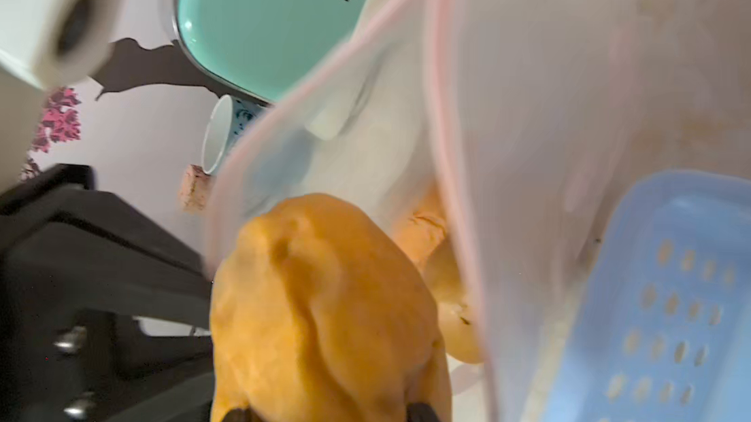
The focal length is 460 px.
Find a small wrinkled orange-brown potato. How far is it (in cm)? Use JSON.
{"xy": [327, 340], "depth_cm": 8.3}
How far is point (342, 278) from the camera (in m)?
0.089
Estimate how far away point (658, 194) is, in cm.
14.2
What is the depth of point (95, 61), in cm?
12.7
